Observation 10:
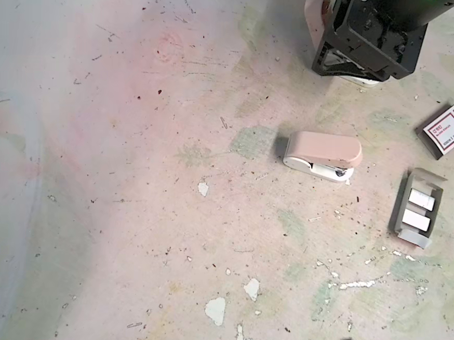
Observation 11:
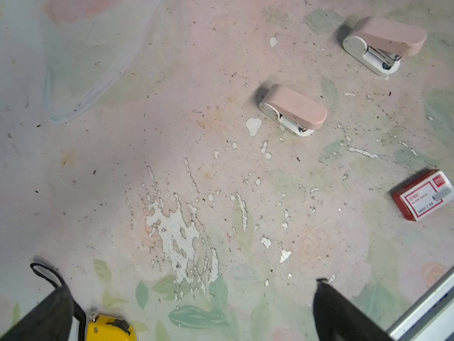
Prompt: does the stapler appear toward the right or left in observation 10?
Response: right

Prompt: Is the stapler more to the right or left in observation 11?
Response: right

